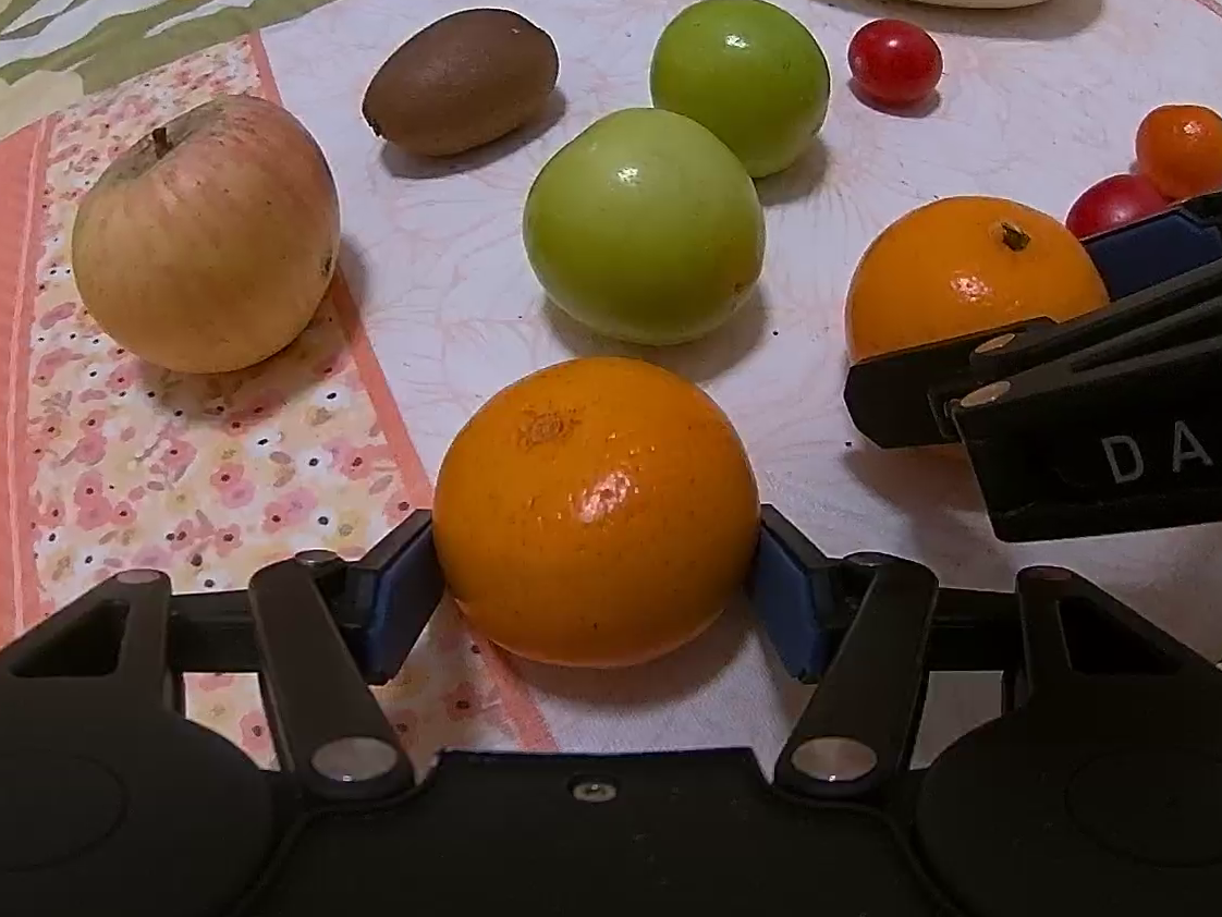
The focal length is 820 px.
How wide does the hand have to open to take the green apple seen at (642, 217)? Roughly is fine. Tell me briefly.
Somewhere near 53 millimetres.
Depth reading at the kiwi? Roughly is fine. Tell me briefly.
That's 241 millimetres.
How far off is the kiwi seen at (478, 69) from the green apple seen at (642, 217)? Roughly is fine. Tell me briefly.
Just about 102 millimetres.
